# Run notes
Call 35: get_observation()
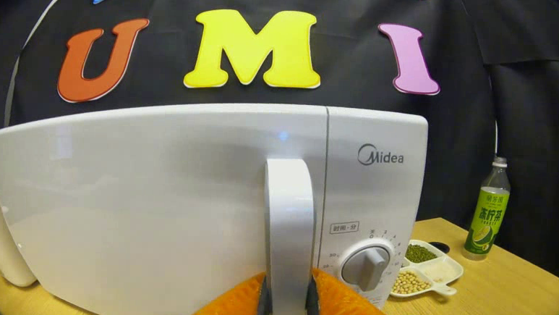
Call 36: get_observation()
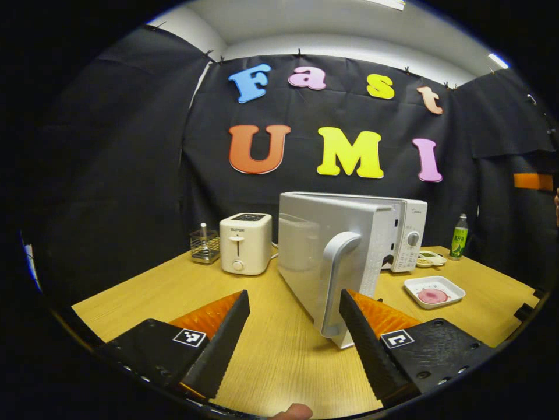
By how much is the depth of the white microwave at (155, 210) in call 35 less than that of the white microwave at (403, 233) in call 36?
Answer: 29.3 cm
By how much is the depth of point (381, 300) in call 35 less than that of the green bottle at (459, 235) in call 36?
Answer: 29.5 cm
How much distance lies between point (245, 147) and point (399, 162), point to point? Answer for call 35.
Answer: 8.8 cm
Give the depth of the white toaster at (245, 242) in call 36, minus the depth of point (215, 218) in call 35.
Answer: 32.8 cm
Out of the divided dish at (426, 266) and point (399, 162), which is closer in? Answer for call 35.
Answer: Point (399, 162)
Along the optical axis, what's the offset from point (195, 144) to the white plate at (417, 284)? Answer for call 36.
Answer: -51.3 cm
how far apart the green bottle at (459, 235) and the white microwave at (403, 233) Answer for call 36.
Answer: 33.6 cm
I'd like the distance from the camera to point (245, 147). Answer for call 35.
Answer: 11.3 cm
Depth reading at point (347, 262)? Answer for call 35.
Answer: 12.5 cm
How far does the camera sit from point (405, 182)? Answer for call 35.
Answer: 12.4 cm
